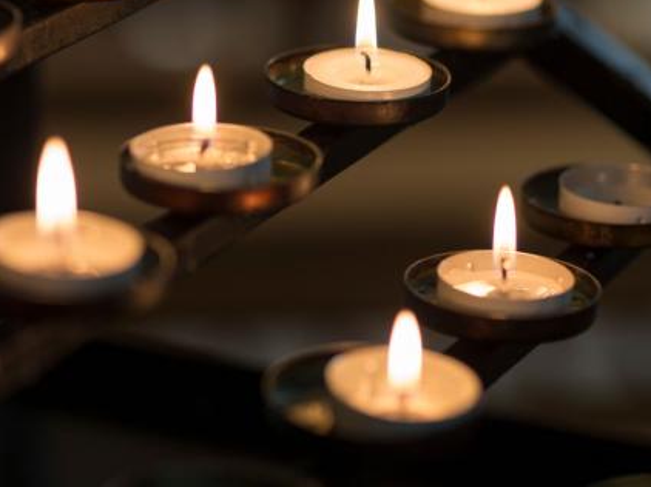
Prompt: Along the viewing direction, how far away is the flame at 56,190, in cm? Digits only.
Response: 79.2

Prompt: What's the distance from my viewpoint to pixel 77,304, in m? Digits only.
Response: 0.749

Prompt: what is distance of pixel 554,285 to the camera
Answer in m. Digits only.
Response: 0.887

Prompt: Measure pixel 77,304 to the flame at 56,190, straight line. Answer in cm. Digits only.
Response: 5.0

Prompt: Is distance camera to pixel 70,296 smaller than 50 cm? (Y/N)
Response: N

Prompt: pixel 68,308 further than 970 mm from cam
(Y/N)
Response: N

